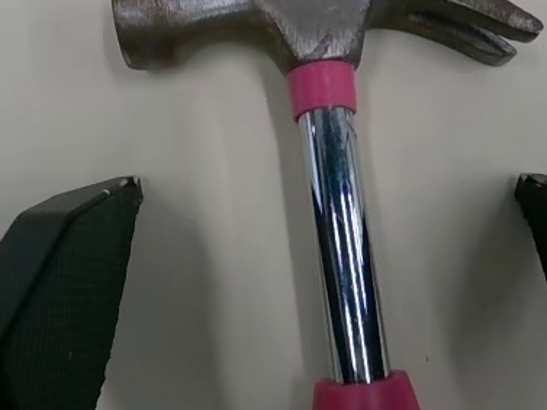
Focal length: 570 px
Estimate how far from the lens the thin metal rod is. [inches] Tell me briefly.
That's 3.7 in.
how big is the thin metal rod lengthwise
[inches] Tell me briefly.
1.7 in or so.
